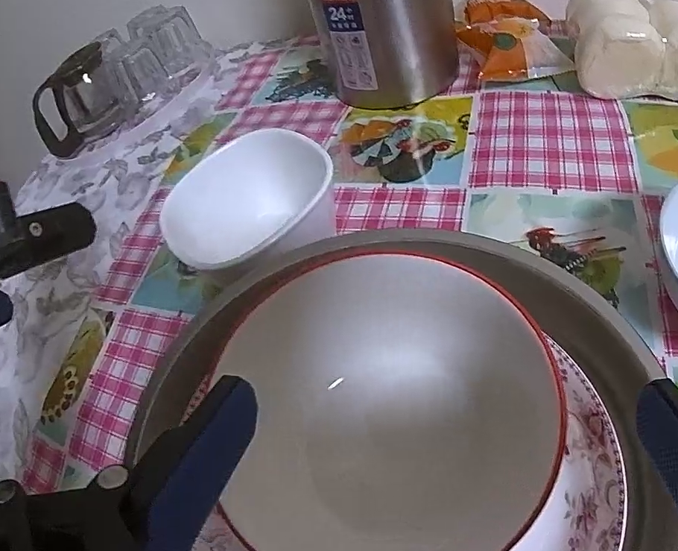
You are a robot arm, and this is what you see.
At which pixel can you see the round metal tray, and how far away, in inches?
597,317, 6.5 in
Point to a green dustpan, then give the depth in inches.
This image doesn't seem to have a green dustpan in it.
Locate a squarish white bowl and estimate the distance from the camera (inches).
251,197, 13.1 in
